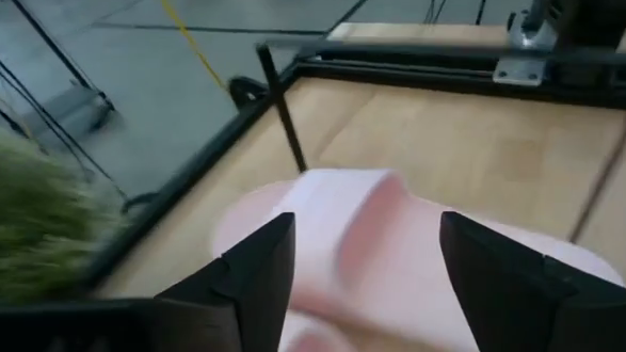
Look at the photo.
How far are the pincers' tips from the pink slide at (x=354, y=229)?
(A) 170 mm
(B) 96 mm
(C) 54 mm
B

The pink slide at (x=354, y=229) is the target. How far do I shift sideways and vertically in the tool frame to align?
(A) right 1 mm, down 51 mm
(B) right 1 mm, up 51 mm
A

